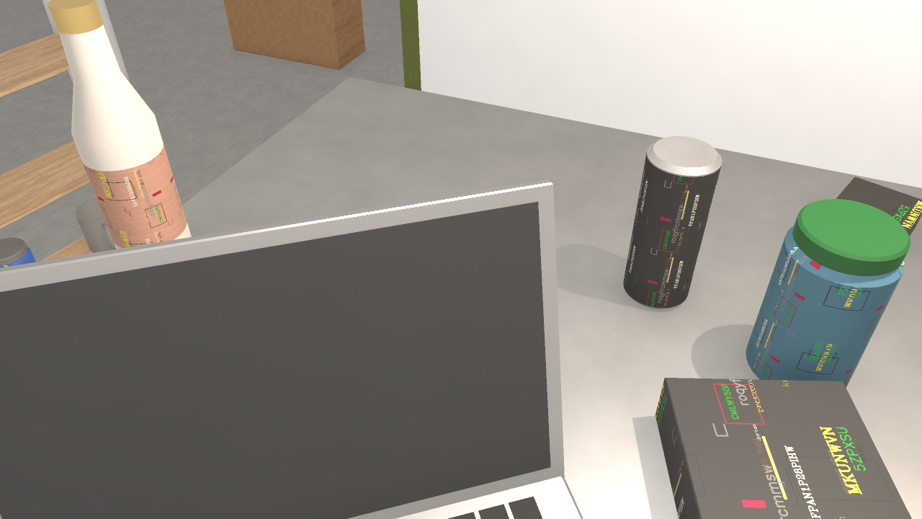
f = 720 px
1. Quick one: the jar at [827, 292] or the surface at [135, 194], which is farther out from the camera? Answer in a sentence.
As for the surface at [135, 194] and the jar at [827, 292], the farther away is the surface at [135, 194].
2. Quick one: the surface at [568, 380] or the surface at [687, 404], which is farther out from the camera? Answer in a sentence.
As for the surface at [687, 404] and the surface at [568, 380], the farther away is the surface at [568, 380].
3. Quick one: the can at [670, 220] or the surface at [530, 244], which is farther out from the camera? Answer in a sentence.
As for the surface at [530, 244] and the can at [670, 220], the farther away is the can at [670, 220].
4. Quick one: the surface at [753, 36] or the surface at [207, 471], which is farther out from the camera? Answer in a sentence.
As for the surface at [207, 471] and the surface at [753, 36], the farther away is the surface at [753, 36].
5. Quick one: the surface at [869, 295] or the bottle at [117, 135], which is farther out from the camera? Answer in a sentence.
As for the bottle at [117, 135] and the surface at [869, 295], the farther away is the bottle at [117, 135].
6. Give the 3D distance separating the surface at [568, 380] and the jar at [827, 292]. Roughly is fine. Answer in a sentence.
The surface at [568, 380] and the jar at [827, 292] sit about 182 millimetres from each other.
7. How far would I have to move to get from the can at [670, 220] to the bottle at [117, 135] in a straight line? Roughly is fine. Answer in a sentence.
The straight-line distance between the can at [670, 220] and the bottle at [117, 135] is 409 millimetres.
